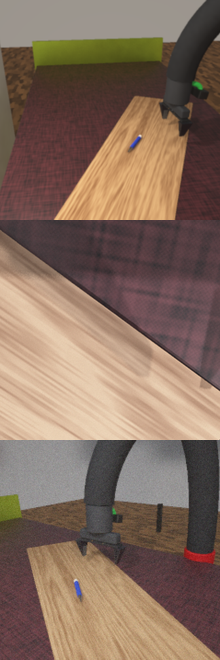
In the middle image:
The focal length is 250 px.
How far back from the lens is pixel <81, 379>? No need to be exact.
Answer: approximately 12 centimetres
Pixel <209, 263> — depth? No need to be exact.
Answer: approximately 11 centimetres
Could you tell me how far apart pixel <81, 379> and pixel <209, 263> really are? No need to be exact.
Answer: approximately 8 centimetres
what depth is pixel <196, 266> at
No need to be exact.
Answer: approximately 11 centimetres
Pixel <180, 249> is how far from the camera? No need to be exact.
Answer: approximately 11 centimetres
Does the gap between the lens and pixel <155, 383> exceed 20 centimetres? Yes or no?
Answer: no
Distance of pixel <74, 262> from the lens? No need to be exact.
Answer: approximately 11 centimetres
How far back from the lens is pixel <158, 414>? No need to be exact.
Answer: approximately 13 centimetres
